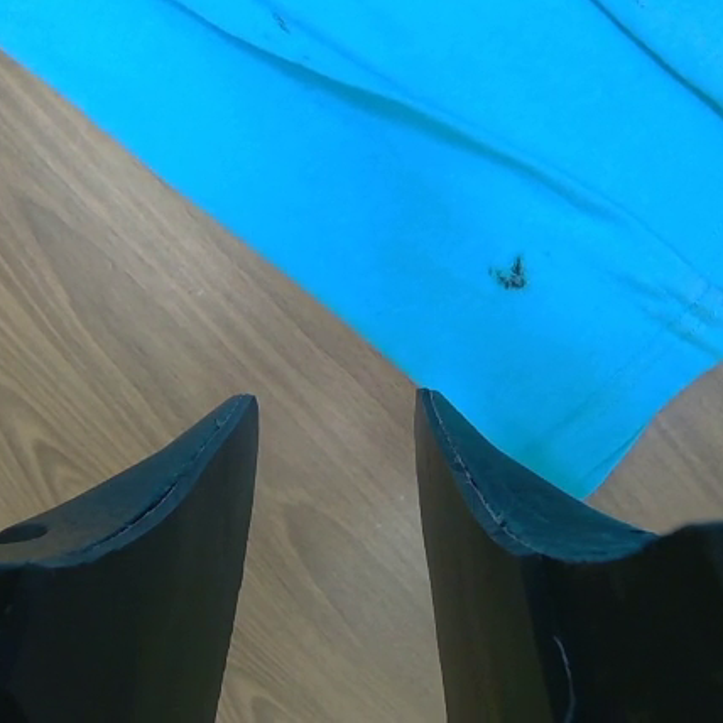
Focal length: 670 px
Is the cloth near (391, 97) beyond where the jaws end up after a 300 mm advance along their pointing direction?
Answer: no
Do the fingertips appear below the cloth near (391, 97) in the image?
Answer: yes
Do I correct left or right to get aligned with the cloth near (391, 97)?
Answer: right
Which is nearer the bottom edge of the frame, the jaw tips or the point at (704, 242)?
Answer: the jaw tips
